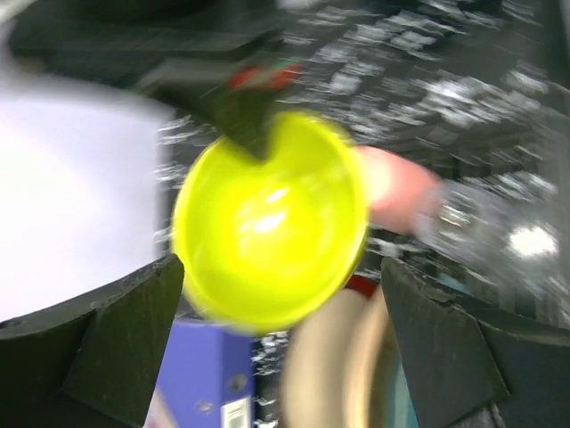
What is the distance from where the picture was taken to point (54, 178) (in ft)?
2.04

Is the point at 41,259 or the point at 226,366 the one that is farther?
the point at 41,259

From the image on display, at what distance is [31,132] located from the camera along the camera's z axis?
60.1 centimetres

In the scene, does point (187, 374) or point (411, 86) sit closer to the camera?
point (411, 86)

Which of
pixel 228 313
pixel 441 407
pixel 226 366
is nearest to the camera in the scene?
pixel 441 407

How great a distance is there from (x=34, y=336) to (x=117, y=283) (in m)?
0.04

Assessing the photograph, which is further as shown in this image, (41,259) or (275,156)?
(41,259)

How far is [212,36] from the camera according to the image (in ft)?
0.37

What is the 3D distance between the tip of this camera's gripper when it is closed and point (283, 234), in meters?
0.05

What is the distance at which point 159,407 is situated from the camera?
64.3 cm

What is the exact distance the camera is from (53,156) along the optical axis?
2.051ft

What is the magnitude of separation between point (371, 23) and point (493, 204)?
33.5 cm

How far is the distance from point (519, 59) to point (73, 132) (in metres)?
0.72

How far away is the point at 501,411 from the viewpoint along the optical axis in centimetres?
7.0

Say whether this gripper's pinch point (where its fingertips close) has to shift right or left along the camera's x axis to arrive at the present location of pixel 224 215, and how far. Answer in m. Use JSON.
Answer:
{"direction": "left", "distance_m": 0.035}

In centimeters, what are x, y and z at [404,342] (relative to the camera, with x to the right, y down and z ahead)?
(4.2, 4.4, 12.1)

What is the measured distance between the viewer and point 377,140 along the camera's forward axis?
0.48 metres

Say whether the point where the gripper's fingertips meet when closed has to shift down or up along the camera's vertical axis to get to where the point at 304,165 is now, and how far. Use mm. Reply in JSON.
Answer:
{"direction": "up", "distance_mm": 48}

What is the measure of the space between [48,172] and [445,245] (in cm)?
65.4

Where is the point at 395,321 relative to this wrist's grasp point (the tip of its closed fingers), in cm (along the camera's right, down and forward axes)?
(4.3, 2.0, -1.8)

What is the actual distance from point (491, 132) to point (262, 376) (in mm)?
470

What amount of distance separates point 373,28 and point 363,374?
0.47 m

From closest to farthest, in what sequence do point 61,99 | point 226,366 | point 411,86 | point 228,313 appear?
point 228,313
point 411,86
point 226,366
point 61,99

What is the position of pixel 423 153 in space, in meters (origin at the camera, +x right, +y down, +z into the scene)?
(0.174, -0.080, 0.439)

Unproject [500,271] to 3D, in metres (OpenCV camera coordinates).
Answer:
(0.234, 0.059, 0.375)

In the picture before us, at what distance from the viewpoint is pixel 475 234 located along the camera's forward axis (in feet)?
0.97

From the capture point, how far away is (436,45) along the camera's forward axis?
0.44 m
